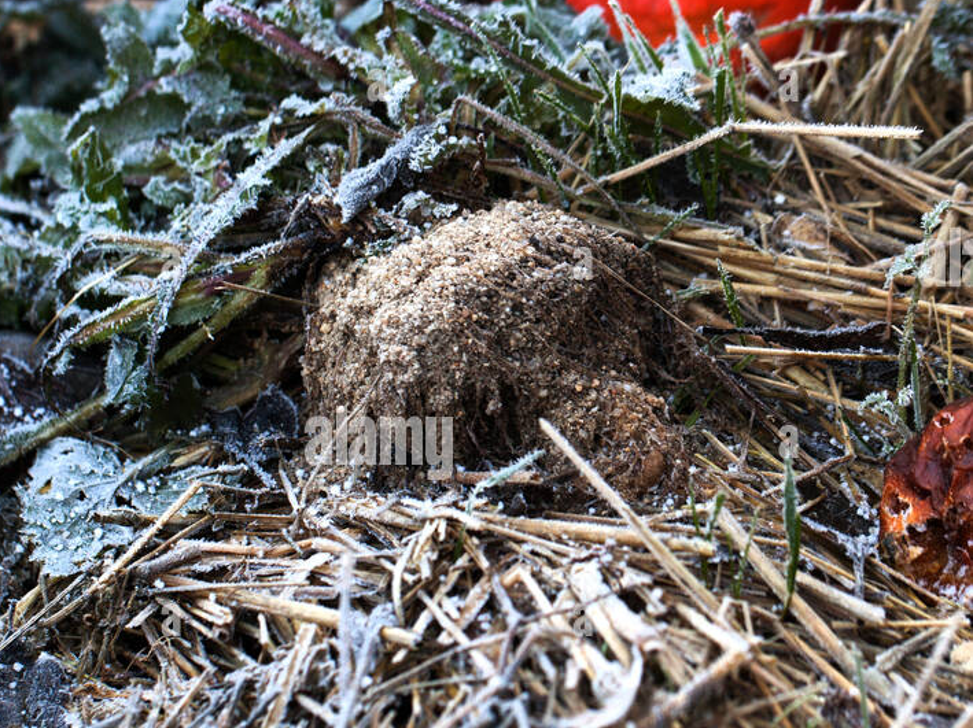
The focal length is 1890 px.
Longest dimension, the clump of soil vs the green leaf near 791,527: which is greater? clump of soil
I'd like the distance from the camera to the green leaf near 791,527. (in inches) 28.6
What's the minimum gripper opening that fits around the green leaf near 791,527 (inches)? 0.2
